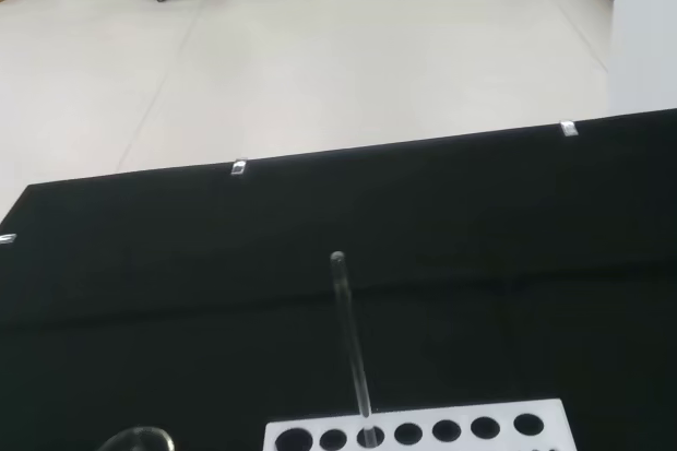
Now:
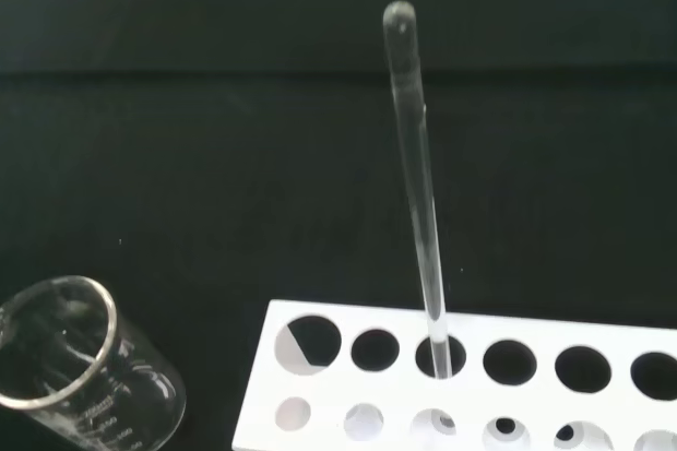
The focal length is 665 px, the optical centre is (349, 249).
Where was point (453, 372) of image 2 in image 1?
[378, 444]
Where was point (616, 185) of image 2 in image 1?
[463, 348]
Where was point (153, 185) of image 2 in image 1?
[157, 384]
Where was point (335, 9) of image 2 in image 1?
[272, 259]
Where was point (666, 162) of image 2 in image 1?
[490, 331]
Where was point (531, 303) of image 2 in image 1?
hidden
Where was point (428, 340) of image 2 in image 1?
[363, 430]
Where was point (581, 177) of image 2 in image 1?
[442, 346]
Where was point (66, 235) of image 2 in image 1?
[95, 426]
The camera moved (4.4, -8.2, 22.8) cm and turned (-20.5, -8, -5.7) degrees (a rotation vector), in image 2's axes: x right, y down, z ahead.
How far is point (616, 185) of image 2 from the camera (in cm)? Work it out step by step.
In image 1: (463, 348)
Lens distortion: small
With the camera's turn undone = (463, 348) rotated by (20.5, 8, 5.7) degrees = (565, 123)
Disparity in y = 123 - 185 = -62 px
Pixels from centre = 123 - 249 = -126 px
Depth = (focal length × move down - pixels from centre × move ahead) / disparity = (665 × (-8.2) - (-126) × 22.8) / (-62) = (-5453 - (-2872.8)) / (-62) = -2580.2 / (-62) = 41.6 cm
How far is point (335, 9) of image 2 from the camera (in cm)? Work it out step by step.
In image 1: (272, 259)
Lens distortion: small
With the camera's turn undone = (272, 259) rotated by (20.5, 8, 5.7) degrees = (376, 9)
Disparity in x = 376 - 335 = 41 px
Pixels from centre = 376 - 349 = 27 px
Depth = (focal length × move right - pixels from centre × move ahead) / disparity = (665 × 4.4 - 27 × 22.8) / 41 = (2926 - 615.6) / 41 = 2310.4 / 41 = 56.4 cm
